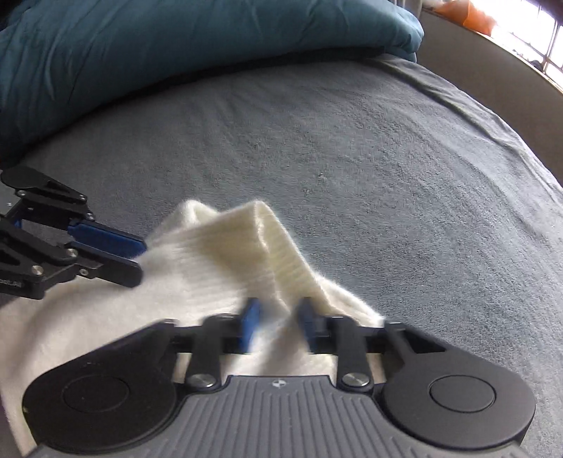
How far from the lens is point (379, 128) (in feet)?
0.970

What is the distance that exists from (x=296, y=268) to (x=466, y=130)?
0.389 metres

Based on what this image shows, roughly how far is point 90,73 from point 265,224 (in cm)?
37.9

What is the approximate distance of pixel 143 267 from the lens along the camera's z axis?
0.163m

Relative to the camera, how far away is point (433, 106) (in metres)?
0.349

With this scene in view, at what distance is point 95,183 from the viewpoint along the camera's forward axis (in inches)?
9.62

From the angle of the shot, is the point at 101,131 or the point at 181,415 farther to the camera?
the point at 101,131

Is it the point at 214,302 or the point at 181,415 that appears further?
the point at 214,302

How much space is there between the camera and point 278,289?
0.508 ft

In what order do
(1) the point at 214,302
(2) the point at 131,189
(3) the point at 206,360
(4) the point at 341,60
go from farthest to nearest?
(4) the point at 341,60
(2) the point at 131,189
(1) the point at 214,302
(3) the point at 206,360

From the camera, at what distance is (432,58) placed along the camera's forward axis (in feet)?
2.747

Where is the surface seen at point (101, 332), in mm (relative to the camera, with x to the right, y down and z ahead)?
(-127, 63, 146)

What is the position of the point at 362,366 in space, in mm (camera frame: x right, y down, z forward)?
(24, 36, 67)

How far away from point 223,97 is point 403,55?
42.8 cm

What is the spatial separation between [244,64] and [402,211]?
0.361 m

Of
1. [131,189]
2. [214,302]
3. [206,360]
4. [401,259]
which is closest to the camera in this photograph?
[206,360]

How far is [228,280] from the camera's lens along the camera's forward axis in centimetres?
16.1

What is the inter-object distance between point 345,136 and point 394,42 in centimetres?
31.1

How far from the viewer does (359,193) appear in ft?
0.769

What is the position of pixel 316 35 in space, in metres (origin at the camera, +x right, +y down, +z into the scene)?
(0.058, -0.343, 0.329)

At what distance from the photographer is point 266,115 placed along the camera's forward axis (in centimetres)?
30.2

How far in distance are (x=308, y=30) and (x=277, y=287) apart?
40.7cm

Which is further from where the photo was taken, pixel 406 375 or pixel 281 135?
pixel 281 135
